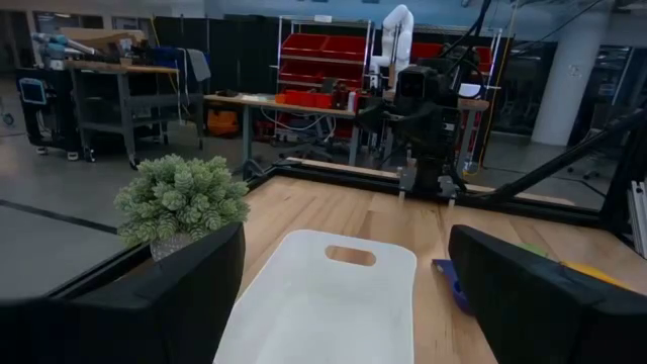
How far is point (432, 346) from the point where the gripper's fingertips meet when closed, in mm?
275

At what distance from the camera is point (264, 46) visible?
3.978 metres

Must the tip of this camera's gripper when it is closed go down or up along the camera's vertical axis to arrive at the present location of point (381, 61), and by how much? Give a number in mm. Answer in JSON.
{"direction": "up", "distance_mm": 942}

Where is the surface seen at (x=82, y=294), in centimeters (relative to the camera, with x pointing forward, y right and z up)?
(34.5, -26.0, -11.6)

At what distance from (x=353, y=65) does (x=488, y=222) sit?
3294 millimetres

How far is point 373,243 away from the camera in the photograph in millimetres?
355

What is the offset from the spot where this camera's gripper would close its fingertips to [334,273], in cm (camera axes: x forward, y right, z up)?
(25.9, -0.1, -8.0)

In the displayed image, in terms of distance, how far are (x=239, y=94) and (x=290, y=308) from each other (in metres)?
3.295

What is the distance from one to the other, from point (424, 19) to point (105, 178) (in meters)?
4.092

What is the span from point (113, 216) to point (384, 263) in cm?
256.0

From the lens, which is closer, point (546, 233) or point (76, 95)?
point (546, 233)

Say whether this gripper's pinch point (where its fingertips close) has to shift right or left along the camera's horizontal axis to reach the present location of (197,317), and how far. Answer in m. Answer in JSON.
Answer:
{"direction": "left", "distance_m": 0.039}

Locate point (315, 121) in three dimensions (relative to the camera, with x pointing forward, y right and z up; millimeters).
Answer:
(3504, -107, 681)

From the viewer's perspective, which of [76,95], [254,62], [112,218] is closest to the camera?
[112,218]

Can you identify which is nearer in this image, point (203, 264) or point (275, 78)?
point (203, 264)

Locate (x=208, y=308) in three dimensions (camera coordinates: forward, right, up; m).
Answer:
(0.079, -0.028, -0.030)

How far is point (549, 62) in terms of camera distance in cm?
441.8

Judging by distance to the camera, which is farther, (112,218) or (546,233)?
(112,218)

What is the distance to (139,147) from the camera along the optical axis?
373.5cm

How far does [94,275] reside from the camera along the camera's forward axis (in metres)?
0.362

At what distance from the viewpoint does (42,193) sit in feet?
8.584

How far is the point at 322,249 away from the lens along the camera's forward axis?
1.195ft

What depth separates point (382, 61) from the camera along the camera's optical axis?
2.418 m

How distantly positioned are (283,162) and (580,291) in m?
0.816

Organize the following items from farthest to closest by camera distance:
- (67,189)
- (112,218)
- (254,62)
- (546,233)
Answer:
(254,62) → (67,189) → (112,218) → (546,233)

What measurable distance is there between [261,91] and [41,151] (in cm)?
254.4

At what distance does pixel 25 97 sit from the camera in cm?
325.3
